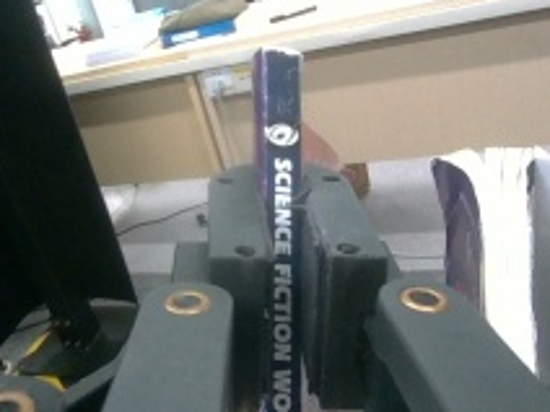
Need the closer of pixel (247, 16) and pixel (35, 395) to the camera.
pixel (35, 395)
I need to know: is pixel (455, 335) nearer the camera than pixel (286, 286) is?
yep
Work out how far pixel (6, 34) is from the camera's viewpoint. Report lengths in metres. Digits only.
1.23
How far is pixel (317, 63) from where the picture was taken? Report lengths in metres. Digits only.
1.47
Give me the range from the camera to pixel (216, 19). Report lengths in metres. Digits only.
1.61
